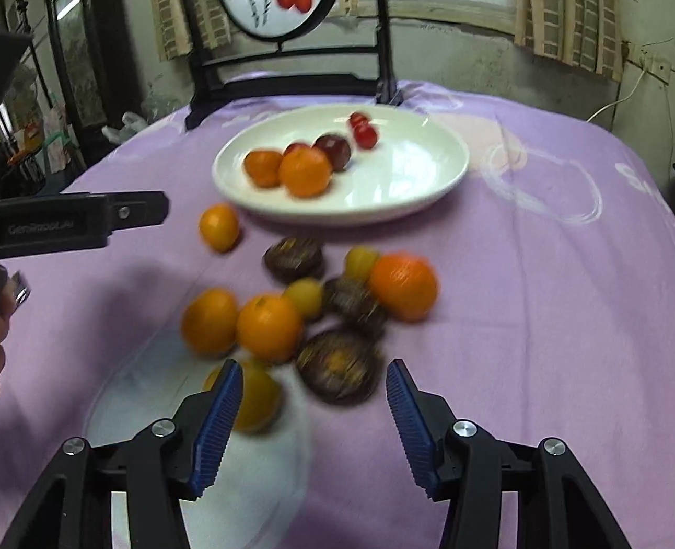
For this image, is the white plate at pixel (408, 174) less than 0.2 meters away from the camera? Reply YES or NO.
NO.
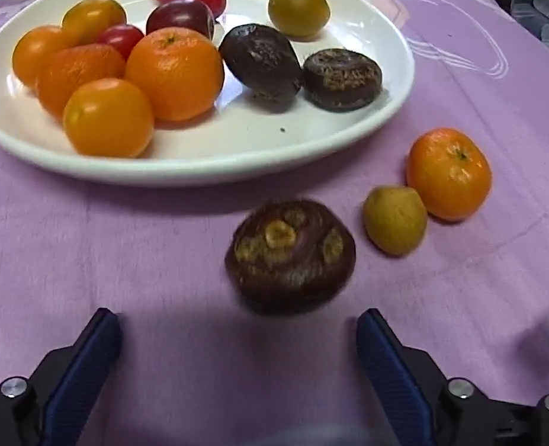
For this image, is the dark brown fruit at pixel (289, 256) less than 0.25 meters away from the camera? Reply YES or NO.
YES.
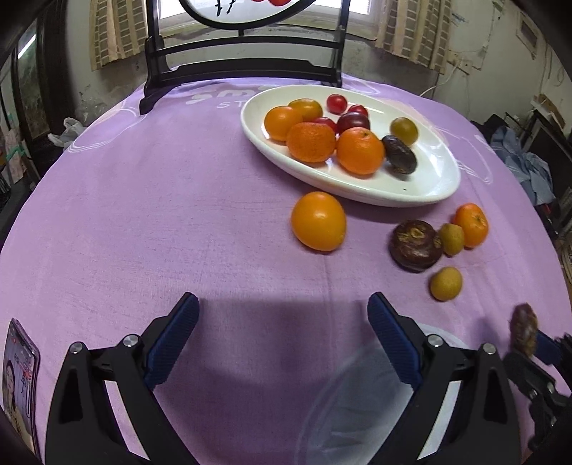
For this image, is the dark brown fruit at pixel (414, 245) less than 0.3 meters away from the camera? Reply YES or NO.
YES.
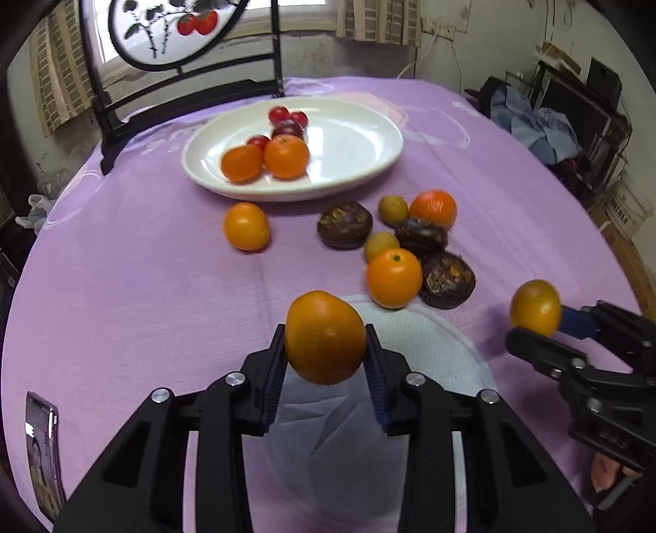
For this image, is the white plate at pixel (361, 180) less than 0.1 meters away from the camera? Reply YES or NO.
NO.
